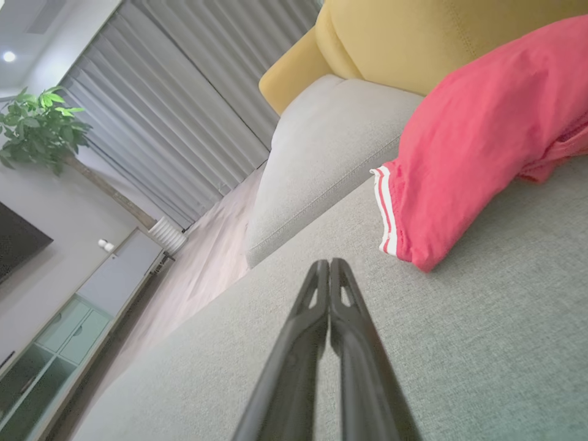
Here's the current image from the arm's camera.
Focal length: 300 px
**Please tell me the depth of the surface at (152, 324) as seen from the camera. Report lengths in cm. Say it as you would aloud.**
two hundred seventeen centimetres

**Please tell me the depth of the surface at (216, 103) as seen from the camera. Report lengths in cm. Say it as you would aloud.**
three hundred eighty-one centimetres

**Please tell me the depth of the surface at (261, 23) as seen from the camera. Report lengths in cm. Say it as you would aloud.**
three hundred forty-six centimetres

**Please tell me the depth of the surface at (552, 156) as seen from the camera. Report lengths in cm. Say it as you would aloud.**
eighteen centimetres

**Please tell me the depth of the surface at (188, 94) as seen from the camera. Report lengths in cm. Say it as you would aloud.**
three hundred seventy-seven centimetres

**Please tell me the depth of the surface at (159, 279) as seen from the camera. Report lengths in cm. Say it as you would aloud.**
three hundred nineteen centimetres

